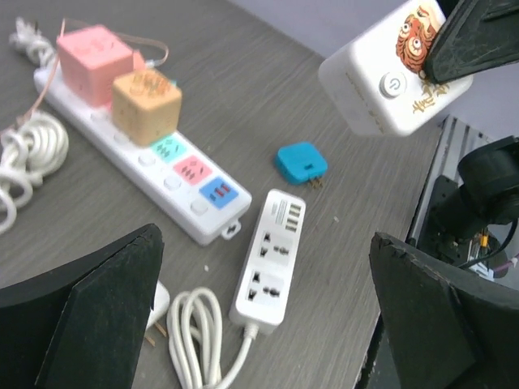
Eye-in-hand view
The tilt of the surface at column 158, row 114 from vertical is 1 degree.
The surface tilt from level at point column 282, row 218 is 0 degrees.
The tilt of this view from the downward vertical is 39 degrees.
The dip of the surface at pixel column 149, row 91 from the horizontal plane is 5 degrees.
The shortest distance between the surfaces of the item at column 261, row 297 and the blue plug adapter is 5 centimetres.
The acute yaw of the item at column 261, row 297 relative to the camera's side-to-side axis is 76 degrees.
